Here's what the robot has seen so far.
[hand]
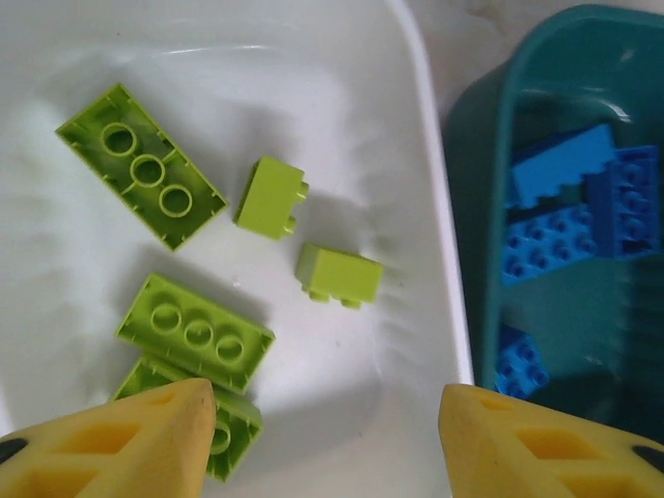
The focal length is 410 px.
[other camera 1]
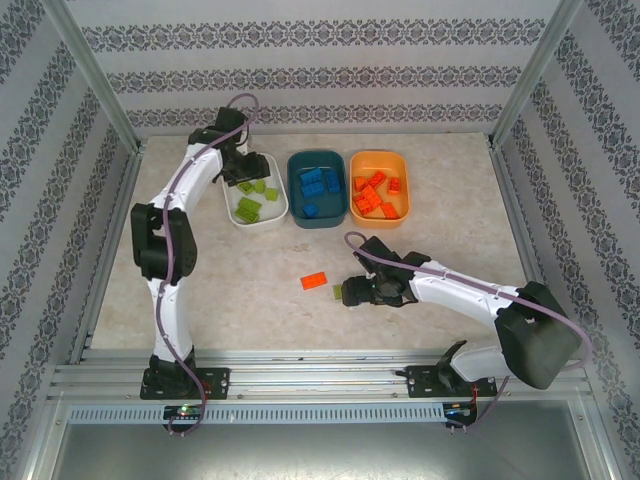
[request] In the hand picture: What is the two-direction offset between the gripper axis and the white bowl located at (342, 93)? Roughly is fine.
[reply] 0.01 m right, then 0.05 m up
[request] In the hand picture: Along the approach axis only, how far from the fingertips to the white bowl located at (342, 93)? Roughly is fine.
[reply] about 0.14 m
